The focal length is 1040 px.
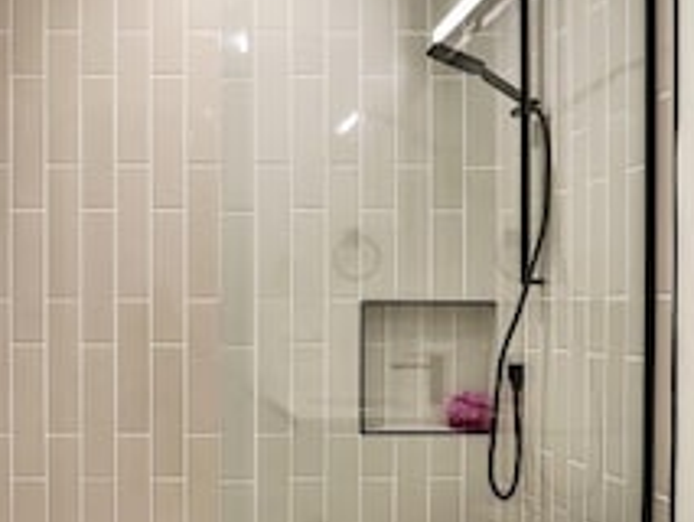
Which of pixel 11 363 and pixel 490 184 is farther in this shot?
pixel 11 363

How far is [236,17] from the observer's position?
217 centimetres

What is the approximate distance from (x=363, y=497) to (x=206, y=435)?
958mm

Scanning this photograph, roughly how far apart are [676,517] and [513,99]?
0.83m

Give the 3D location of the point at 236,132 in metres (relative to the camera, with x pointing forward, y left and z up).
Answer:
(2.15, 0.23, 0.26)

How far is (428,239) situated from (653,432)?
535 millimetres

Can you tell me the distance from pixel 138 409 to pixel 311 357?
993 mm

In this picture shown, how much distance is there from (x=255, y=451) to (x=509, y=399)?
0.51m

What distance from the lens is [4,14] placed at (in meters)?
2.89

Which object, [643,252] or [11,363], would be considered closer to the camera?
[643,252]

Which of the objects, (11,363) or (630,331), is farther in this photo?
(11,363)

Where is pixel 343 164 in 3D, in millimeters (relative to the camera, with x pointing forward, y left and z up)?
(2111, 15, 186)

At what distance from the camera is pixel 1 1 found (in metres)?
2.89

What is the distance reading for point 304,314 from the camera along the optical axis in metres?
2.10

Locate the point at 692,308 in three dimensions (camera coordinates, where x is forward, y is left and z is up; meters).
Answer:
(1.89, -0.56, -0.09)

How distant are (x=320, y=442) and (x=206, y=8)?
143 centimetres

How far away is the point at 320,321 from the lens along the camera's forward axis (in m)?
2.10

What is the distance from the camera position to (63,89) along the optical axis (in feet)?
9.54

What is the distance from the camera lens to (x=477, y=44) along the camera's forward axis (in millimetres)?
2164

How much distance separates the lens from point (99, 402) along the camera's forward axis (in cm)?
290

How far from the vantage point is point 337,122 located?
6.93 ft
